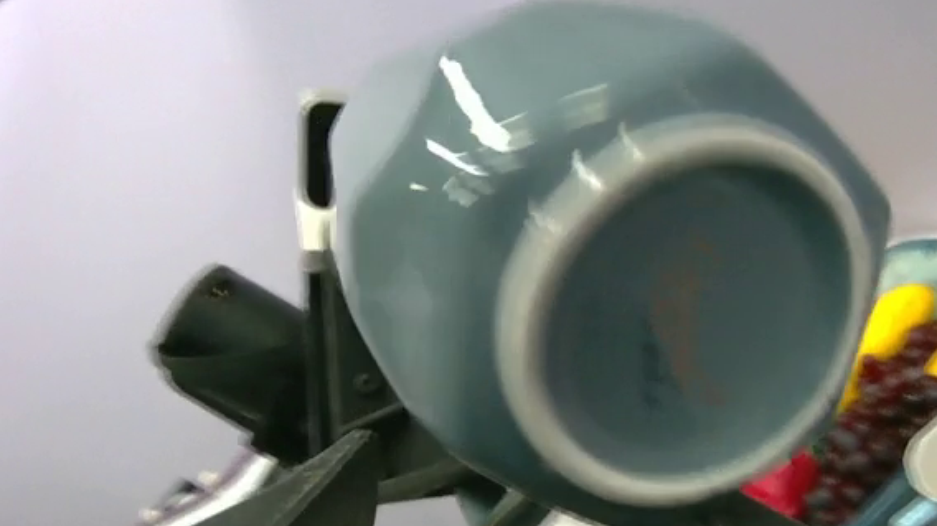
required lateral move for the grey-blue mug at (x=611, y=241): right
